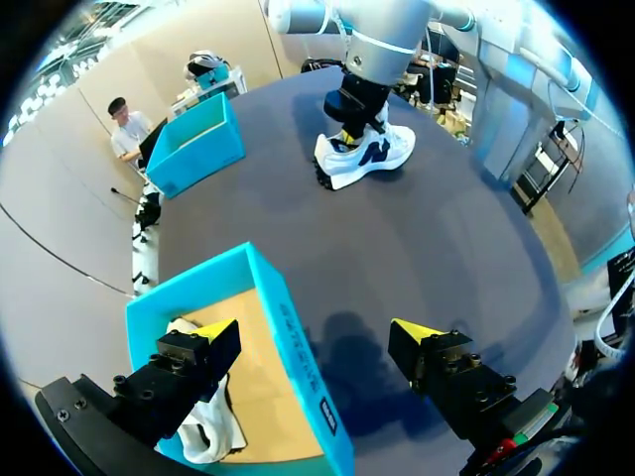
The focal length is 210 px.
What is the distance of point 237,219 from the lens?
1.567ft

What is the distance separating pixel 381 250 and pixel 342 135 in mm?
278

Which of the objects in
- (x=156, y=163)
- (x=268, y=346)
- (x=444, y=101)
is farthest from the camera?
(x=444, y=101)

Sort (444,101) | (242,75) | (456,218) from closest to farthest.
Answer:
1. (456,218)
2. (242,75)
3. (444,101)

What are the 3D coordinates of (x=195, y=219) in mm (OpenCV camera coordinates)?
(-327, -64, 506)

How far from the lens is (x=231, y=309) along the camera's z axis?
37.3 cm

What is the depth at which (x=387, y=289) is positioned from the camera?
354 mm

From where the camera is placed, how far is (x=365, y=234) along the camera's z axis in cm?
40.8

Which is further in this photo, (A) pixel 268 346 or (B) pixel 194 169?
(B) pixel 194 169

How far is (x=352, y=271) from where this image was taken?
379mm

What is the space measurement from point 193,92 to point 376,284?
235.2 centimetres

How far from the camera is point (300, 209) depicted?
0.460 metres

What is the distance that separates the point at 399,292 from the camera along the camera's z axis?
34.7cm

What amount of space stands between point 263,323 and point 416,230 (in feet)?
1.143

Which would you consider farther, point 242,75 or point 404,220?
point 242,75

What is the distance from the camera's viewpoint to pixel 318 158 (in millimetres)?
415

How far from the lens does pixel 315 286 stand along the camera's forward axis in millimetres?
378

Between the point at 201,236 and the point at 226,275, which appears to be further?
the point at 201,236

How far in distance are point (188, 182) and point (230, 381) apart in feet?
1.887

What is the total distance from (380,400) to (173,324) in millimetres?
394

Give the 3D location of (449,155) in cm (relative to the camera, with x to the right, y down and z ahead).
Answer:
(38.6, -25.3, 47.5)

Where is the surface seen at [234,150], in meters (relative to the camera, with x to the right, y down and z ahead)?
(-0.242, -0.278, 0.552)

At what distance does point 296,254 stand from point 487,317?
0.412m
